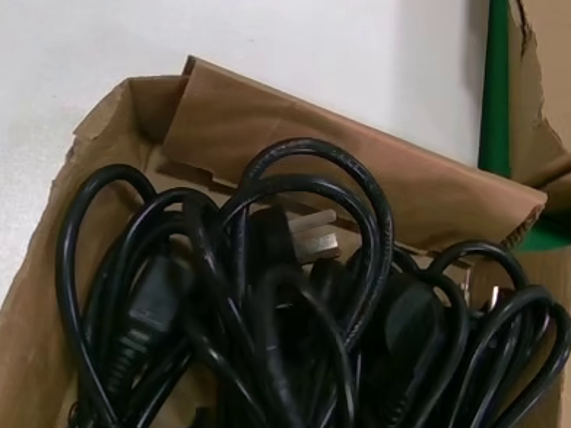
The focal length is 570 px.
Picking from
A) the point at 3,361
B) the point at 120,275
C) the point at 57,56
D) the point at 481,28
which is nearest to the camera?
the point at 3,361

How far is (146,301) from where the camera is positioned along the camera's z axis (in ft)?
0.729

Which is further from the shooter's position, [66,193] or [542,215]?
[542,215]

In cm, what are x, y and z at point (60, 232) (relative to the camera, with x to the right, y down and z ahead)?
(-8.3, 0.7, 20.5)

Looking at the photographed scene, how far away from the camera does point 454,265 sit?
0.289 meters

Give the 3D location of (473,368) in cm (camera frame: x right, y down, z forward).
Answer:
(7.6, 6.3, 23.8)

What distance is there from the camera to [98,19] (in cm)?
28.5

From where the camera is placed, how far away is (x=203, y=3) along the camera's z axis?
30.9 centimetres

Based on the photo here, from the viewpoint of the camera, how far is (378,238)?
0.676ft

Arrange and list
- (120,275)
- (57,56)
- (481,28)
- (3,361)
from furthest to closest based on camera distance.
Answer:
(481,28) → (57,56) → (120,275) → (3,361)

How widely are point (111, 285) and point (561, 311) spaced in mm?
193

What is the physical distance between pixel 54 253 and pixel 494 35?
30.1 centimetres

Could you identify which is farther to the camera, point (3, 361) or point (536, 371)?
point (536, 371)

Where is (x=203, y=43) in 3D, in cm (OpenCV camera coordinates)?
(-4.4, -9.0, 30.1)

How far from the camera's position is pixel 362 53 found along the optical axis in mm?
334

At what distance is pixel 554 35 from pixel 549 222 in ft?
0.432

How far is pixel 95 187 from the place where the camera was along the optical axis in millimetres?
215

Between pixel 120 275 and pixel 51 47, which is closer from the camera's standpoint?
pixel 120 275

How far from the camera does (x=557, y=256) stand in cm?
28.5

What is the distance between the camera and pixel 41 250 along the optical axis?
0.199m

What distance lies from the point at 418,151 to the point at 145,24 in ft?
0.504

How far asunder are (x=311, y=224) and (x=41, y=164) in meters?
0.125

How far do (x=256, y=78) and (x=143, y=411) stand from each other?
0.178 m
